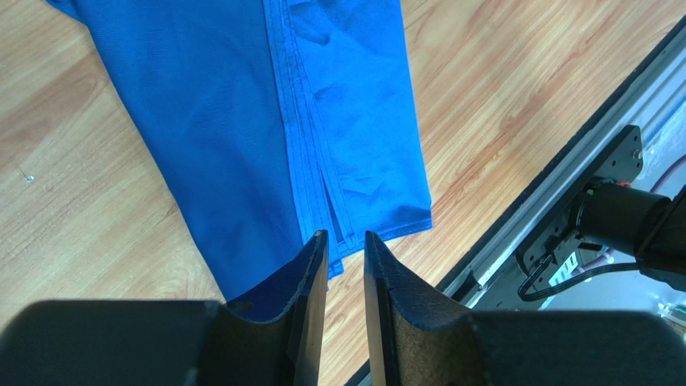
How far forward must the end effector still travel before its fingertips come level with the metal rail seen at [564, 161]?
16.4 cm.
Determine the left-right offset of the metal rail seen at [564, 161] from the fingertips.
Right: 21.1 cm.
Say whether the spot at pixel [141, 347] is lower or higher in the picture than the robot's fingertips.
Lower.
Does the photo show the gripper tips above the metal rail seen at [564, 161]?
No.
